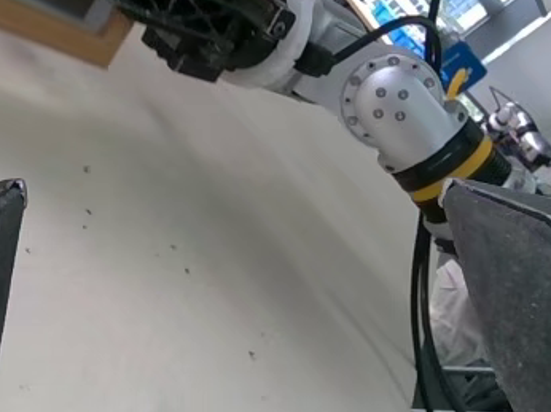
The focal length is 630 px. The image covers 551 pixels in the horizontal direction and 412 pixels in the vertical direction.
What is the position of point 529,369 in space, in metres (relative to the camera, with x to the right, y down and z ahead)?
(0.032, 0.021, 0.085)

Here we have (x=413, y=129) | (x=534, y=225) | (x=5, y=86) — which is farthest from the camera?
(x=413, y=129)

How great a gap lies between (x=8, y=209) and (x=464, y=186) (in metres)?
0.073

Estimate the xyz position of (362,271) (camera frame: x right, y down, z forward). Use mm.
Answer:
(59, 45, 454)

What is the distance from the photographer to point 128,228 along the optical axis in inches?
10.73

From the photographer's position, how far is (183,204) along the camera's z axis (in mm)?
321

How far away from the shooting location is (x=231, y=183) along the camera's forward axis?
380mm

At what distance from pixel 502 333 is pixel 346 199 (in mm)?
433

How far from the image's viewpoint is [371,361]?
37.7 centimetres

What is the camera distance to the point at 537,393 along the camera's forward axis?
84 mm

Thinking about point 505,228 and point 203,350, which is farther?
point 203,350

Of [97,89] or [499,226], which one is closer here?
[499,226]

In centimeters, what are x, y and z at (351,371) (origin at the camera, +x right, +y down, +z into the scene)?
(3.9, 8.9, 35.2)

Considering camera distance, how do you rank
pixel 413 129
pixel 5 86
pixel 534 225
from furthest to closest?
pixel 413 129 > pixel 5 86 > pixel 534 225

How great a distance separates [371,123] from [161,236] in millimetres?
141

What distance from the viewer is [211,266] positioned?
307 millimetres

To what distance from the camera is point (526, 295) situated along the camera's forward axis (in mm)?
86

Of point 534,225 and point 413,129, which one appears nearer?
point 534,225

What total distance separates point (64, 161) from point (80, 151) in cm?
1.4

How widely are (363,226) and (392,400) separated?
0.174 metres

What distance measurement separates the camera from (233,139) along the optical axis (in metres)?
0.423

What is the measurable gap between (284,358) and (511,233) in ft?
0.755

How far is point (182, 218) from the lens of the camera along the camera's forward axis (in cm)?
31.2
